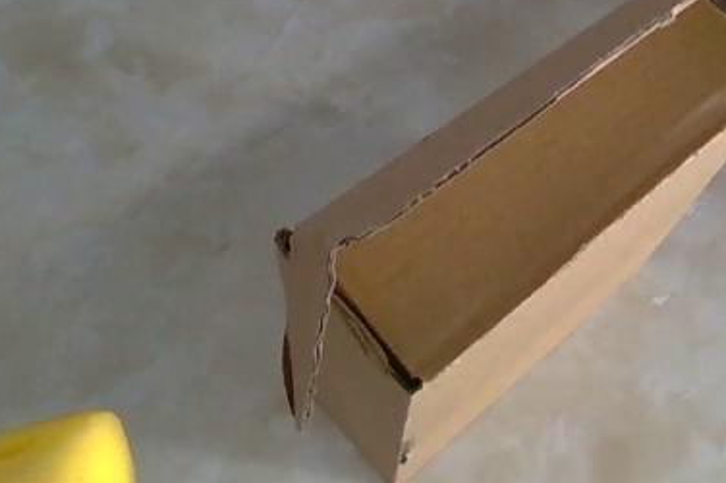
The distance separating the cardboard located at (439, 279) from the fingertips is 8.8 centimetres.
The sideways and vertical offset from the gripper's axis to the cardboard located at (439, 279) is 0.9 centimetres to the left and 2.9 centimetres down.
